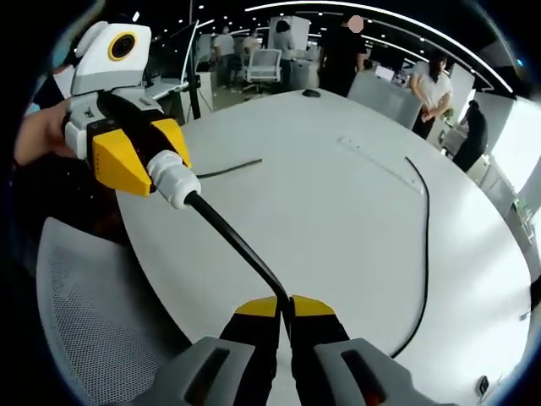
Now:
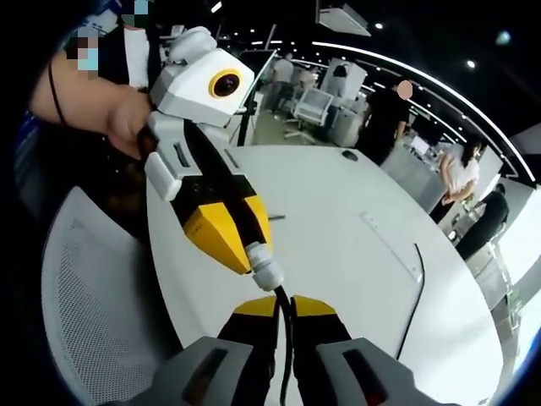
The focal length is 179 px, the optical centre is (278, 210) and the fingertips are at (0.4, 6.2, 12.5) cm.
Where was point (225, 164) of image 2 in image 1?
[135, 106]
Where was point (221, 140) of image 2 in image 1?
[136, 94]
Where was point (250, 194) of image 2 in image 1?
[159, 119]
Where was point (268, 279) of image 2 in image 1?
[170, 185]
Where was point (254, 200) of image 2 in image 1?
[164, 122]
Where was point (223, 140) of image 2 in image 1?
[139, 93]
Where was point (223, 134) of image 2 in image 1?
[139, 90]
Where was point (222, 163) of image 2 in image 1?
[132, 106]
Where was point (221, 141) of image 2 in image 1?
[135, 95]
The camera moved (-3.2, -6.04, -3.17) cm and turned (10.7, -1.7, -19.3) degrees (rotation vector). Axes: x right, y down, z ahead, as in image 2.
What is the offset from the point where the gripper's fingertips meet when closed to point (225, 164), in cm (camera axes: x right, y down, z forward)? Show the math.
Same point in image 1: (135, 106)
Lens distortion: too large to triangulate
Depth ≈ 13.4 cm
Right of the camera ≈ -4.2 cm
Down from the camera ≈ -3.6 cm
From the fingertips = (right, down, depth) − fingertips = (-4.2, -3.6, 13.4) − (0.4, 6.2, 12.5) = (-4.6, -9.8, 0.9) cm
Would the fingertips close on that exact spot? no
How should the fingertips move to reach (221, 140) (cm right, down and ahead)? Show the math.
Same point in image 1: (136, 94)
Lens distortion: too large to triangulate
Depth ≈ 14.8 cm
Right of the camera ≈ -5.2 cm
Down from the camera ≈ -6.3 cm
From the fingertips = (right, down, depth) − fingertips = (-5.2, -6.3, 14.8) − (0.4, 6.2, 12.5) = (-5.6, -12.5, 2.3) cm
Would the fingertips close on that exact spot? no
